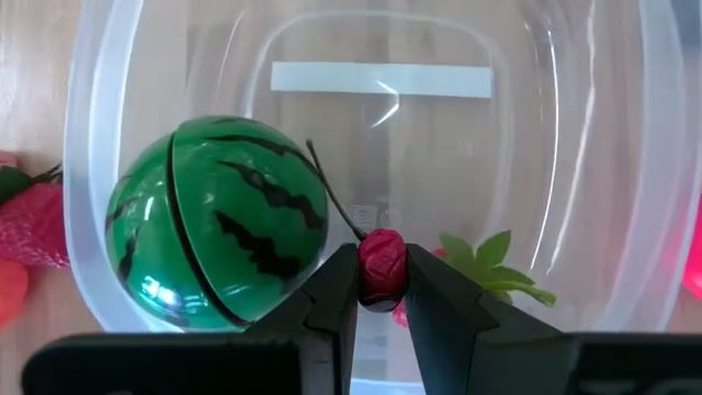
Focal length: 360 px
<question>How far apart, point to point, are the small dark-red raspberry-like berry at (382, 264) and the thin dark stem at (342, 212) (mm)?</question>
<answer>That's roughly 48 mm.</answer>
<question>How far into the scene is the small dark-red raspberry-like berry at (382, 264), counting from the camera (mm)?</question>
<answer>94 mm from the camera.</answer>
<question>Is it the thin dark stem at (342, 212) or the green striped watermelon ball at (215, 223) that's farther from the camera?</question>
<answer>The thin dark stem is further.</answer>
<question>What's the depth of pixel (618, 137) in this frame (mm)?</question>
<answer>The depth is 136 mm.</answer>
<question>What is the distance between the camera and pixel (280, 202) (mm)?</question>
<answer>Roughly 87 mm from the viewpoint.</answer>
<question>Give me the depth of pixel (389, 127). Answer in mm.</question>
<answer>The depth is 142 mm.</answer>
